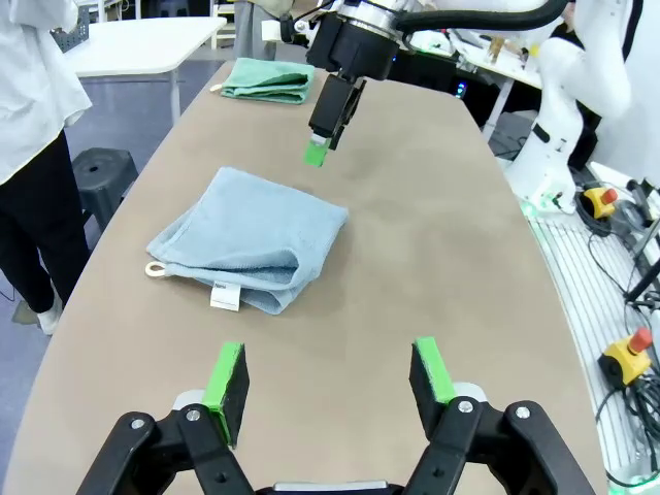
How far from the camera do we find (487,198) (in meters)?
0.575

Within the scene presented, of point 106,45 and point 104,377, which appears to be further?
point 106,45

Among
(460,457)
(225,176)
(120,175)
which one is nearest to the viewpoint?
(460,457)

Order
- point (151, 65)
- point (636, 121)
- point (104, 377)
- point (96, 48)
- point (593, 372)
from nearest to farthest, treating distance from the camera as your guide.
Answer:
point (104, 377)
point (593, 372)
point (151, 65)
point (96, 48)
point (636, 121)

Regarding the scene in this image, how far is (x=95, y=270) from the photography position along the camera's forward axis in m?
0.364

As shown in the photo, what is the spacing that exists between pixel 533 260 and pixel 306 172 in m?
0.358

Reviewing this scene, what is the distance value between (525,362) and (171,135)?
0.609 meters

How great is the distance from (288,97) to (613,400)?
84.0 cm

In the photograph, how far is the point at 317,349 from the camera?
350 mm

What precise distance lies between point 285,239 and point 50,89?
519 mm

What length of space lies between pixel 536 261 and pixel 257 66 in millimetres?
680

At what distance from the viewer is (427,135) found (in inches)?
26.87

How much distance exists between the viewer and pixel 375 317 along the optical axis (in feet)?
1.266

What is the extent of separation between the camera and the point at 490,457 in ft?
0.305

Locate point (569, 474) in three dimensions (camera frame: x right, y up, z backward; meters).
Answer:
(0.058, -0.053, -0.065)

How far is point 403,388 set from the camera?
33.5cm

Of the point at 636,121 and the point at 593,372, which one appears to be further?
the point at 636,121

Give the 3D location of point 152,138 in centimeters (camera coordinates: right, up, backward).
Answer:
(-108.6, 71.0, -205.8)

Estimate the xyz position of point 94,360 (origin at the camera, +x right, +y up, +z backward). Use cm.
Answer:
(-22.2, -10.1, -29.7)

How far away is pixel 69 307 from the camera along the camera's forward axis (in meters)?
0.327

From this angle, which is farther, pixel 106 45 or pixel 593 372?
pixel 106 45

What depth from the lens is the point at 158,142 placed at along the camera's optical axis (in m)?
2.030

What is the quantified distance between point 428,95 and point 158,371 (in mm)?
822
